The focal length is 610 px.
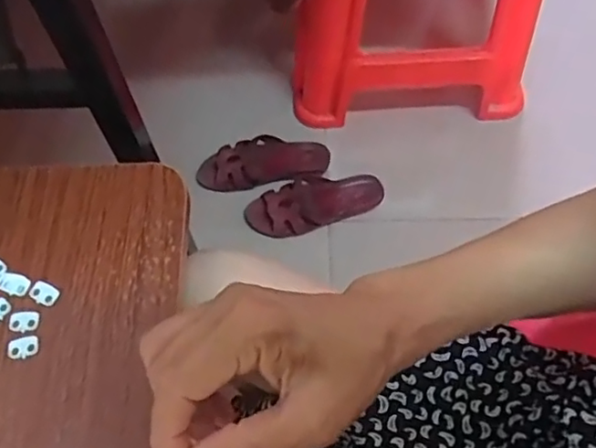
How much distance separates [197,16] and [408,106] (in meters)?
0.549

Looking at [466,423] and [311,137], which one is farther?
[311,137]

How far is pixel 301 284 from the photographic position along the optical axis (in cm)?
52.3

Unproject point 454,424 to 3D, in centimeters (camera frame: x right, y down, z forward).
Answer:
(11.2, 14.4, 44.4)

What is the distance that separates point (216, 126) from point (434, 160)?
0.427 metres

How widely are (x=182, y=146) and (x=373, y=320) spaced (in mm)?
796

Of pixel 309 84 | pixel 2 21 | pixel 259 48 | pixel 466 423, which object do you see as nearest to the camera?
pixel 466 423

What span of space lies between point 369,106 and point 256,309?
0.874 m

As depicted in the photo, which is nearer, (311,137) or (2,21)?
(2,21)

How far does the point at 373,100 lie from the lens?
1068 millimetres

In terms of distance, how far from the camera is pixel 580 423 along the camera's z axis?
0.376m

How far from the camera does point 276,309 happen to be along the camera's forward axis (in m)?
0.263

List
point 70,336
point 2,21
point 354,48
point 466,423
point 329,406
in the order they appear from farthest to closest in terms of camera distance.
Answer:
point 354,48, point 2,21, point 466,423, point 70,336, point 329,406

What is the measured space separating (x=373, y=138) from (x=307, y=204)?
234mm

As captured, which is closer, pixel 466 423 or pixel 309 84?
pixel 466 423

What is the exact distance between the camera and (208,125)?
1038 millimetres

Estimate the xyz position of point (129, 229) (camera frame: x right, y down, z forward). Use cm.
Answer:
(-11.8, 0.3, 42.2)

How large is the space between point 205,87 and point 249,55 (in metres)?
0.336

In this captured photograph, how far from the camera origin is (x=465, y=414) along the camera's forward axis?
44.2 cm

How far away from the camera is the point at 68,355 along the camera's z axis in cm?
38.9

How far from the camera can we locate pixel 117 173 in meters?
0.440

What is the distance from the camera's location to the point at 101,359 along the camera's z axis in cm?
38.8

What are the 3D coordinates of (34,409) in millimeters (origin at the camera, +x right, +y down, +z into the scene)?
(-165, 115, 376)
